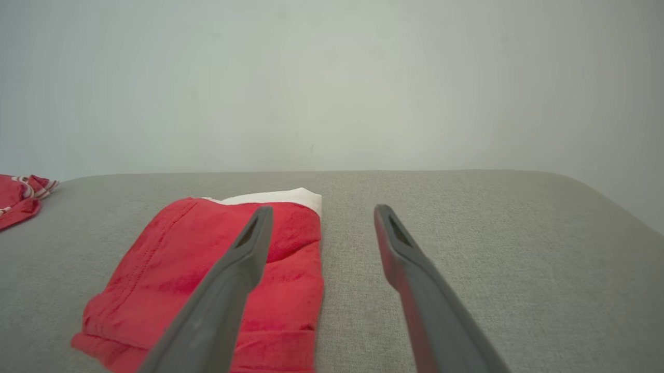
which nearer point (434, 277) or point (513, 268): point (434, 277)
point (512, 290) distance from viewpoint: 21.6 cm
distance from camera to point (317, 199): 25.8 cm
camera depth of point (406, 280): 7.7 cm
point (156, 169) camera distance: 69.4 cm
